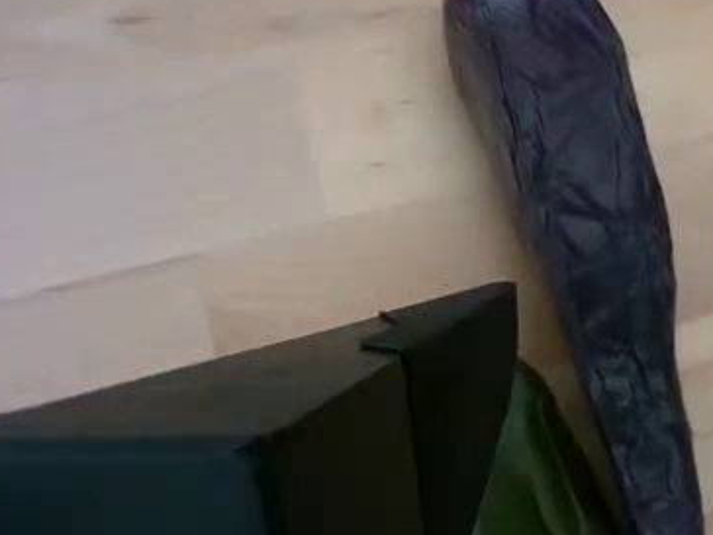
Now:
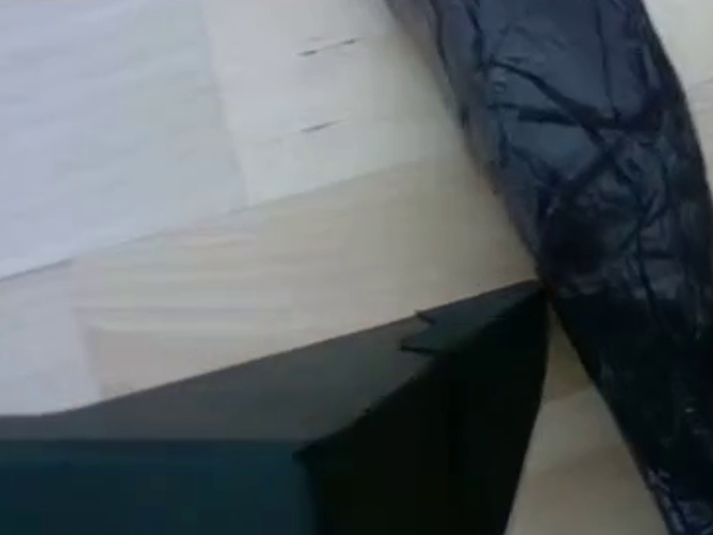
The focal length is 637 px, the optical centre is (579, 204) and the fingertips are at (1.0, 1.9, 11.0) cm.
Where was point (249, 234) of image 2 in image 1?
[328, 240]
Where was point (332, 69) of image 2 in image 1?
[391, 122]
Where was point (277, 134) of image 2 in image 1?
[351, 169]
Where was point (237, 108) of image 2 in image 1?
[321, 149]
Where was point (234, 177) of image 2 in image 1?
[316, 199]
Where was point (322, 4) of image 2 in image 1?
[386, 73]
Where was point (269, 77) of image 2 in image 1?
[344, 125]
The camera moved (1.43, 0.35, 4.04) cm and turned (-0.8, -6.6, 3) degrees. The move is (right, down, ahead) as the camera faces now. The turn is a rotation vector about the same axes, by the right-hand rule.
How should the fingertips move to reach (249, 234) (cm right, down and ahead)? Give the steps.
In image 1: (328, 240)
Lens distortion: small
With the camera's turn undone = (328, 240) rotated by (0.8, 6.6, -3) degrees = (411, 241)
Parallax in x = 411 − 249 = 162 px
Pixels from centre = 411 − 579 = -168 px
Depth = (focal length × move right − pixels from centre × move ahead) ÷ parallax = (637 × 1.43 − (-168) × 4.04) ÷ 162 = (910.91 − (-678.72)) ÷ 162 = 1589.63 ÷ 162 = 9.8 cm
Right of the camera = (x − centre x) × depth ÷ focal length = (249 − 579) × 9.8 ÷ 637 = -5.1 cm
Down from the camera = (y − centre y) × depth ÷ focal length = (234 − 204) × 9.8 ÷ 637 = 0.5 cm
Offset = (right, down, depth) − fingertips = (-5.1, 0.5, 9.8) − (1.0, 1.9, 11.0) = (-6.1, -1.4, -1.2) cm
Between the fingers? no
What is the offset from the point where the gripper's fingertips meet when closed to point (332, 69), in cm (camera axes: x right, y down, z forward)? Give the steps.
In image 1: (391, 122)
Lens distortion: small
With the camera's turn undone = (391, 122) rotated by (0.8, 6.6, -3) degrees = (464, 123)
Parallax in x = 464 − 332 = 132 px
Pixels from centre = 464 − 579 = -115 px
Depth = (focal length × move right − pixels from centre × move ahead) ÷ parallax = (637 × 1.43 − (-115) × 4.04) ÷ 132 = (910.91 − (-464.6)) ÷ 132 = 1375.51 ÷ 132 = 10.4 cm
Right of the camera = (x − centre x) × depth ÷ focal length = (332 − 579) × 10.4 ÷ 637 = -4.0 cm
Down from the camera = (y − centre y) × depth ÷ focal length = (69 − 204) × 10.4 ÷ 637 = -2.2 cm
Offset = (right, down, depth) − fingertips = (-4.0, -2.2, 10.4) − (1.0, 1.9, 11.0) = (-5.0, -4.1, -0.6) cm
Between the fingers? no
